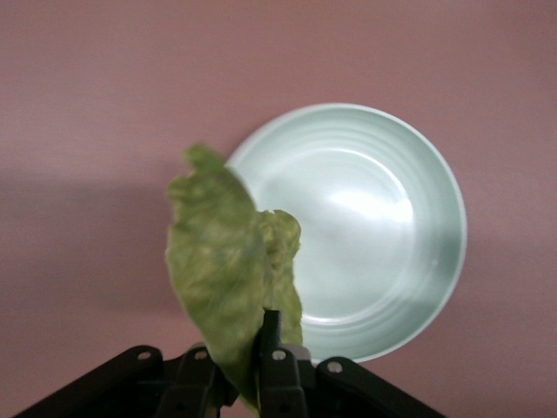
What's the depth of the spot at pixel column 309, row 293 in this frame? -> 25.5 centimeters.
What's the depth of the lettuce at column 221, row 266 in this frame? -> 12.3 centimeters.
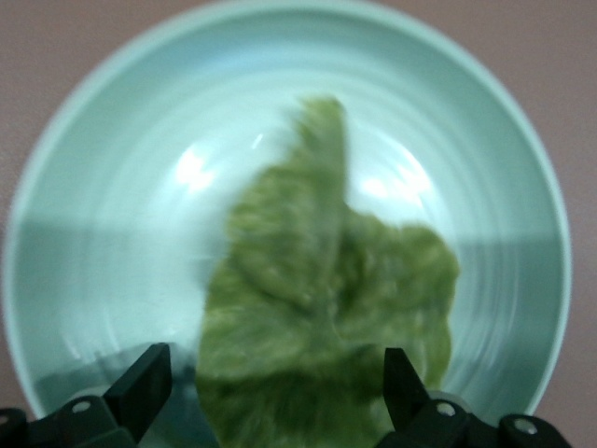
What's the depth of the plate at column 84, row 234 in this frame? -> 13.3 centimeters.
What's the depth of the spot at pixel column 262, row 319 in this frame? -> 14.3 centimeters.
